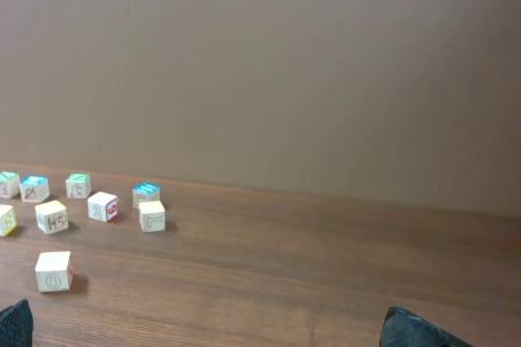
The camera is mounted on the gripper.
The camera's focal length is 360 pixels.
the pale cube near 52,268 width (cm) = 3.4
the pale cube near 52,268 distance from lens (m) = 0.359
